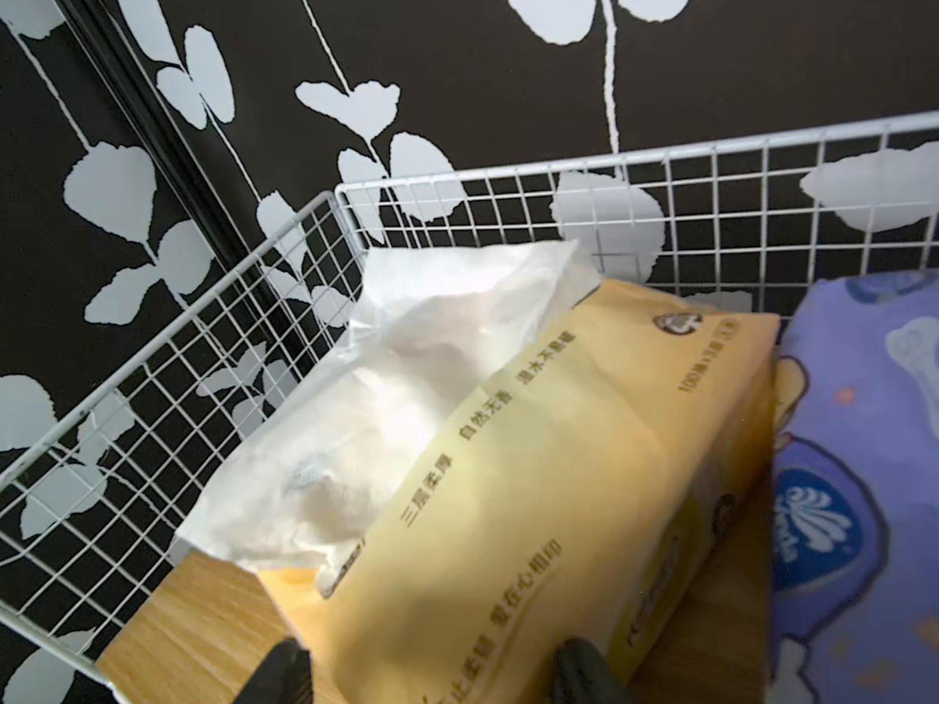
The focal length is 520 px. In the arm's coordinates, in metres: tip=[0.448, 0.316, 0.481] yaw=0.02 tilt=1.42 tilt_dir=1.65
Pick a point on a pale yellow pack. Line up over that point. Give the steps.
Pale yellow pack: at (534, 484)
Where the gripper would land: (427, 658)
Gap right in the picture ≈ 0.025 m
Gap up in the picture ≈ 0.022 m
Picture right, in the arm's axes = (cos(yaw), sin(yaw)) = (cos(0.02), sin(0.02)) = (1.000, 0.020)
Picture up, in the arm's axes = (-sin(yaw), cos(yaw)) = (-0.020, 1.000)
Move = gap right * picture right + gap up * picture up = 0.025 * (1.000, 0.020) + 0.022 * (-0.020, 1.000) = (0.025, 0.022) m
Goal = tip + move = (0.448, 0.316) + (0.025, 0.022) = (0.473, 0.338) m
Length of the move = sqrt(0.025^2 + 0.022^2) = 0.033 m
Lined up before the move (within 0.02 m)? 0.033 >= 0.02, so no
